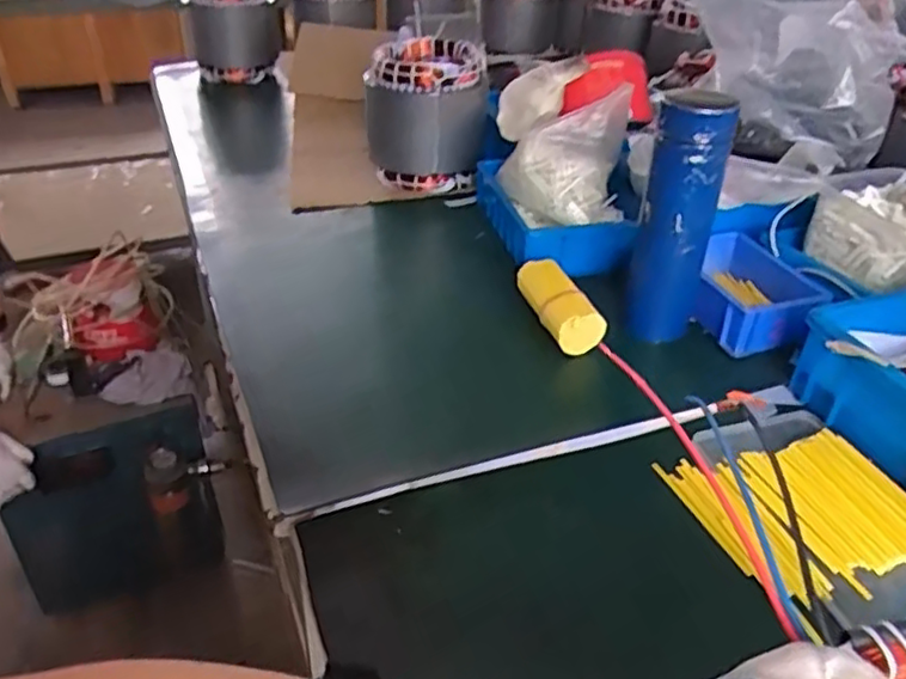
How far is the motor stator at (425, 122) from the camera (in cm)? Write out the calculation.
Edges: (419, 32), (419, 191)
Physical size ≈ 20.9 cm
Size in the image = 191 − 32 = 159 px
Focal length ≈ 740 px
Depth = focal length × physical size ÷ size in the image = 740 × 20.9 ÷ 159 = 97.3 cm
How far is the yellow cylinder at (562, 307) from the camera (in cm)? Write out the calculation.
Edges: (529, 261), (594, 348)
Physical size ≈ 10.3 cm
Size in the image = √((594 − 529)² + (348 − 261)²) = 109 px
Depth = focal length × physical size ÷ size in the image = 740 × 10.3 ÷ 109 = 69.9 cm
